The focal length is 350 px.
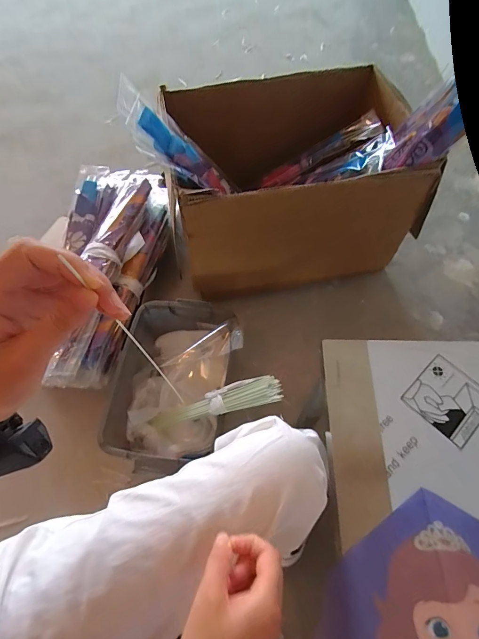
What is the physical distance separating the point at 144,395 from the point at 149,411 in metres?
0.045

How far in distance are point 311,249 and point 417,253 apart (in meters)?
0.468

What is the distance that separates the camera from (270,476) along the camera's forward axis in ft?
1.132

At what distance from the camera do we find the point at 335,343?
0.496m

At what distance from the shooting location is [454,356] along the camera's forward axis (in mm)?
492

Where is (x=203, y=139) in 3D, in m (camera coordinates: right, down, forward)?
(-0.104, -0.528, 1.020)

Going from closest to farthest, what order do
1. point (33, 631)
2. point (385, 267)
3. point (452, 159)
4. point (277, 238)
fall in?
1. point (33, 631)
2. point (277, 238)
3. point (385, 267)
4. point (452, 159)

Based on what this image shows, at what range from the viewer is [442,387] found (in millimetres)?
472

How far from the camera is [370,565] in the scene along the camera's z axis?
38.1cm

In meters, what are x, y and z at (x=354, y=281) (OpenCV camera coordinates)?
(0.353, -0.117, 1.073)

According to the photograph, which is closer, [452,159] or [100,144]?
[452,159]

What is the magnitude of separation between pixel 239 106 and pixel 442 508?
3.307 feet

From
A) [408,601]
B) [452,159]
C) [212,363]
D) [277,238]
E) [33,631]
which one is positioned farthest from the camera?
[452,159]

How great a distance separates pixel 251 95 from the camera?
94.1 cm

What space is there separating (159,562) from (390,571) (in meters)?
0.252

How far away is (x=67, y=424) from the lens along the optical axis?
1.049 m

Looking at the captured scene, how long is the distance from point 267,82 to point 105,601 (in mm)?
1083

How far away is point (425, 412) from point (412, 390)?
0.101ft

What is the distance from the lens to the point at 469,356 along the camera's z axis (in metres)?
0.491

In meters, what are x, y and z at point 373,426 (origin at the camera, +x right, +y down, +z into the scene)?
(0.175, 0.139, 0.455)

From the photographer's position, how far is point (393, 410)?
0.458 metres

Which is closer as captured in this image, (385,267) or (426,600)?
(426,600)

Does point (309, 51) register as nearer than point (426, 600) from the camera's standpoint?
No
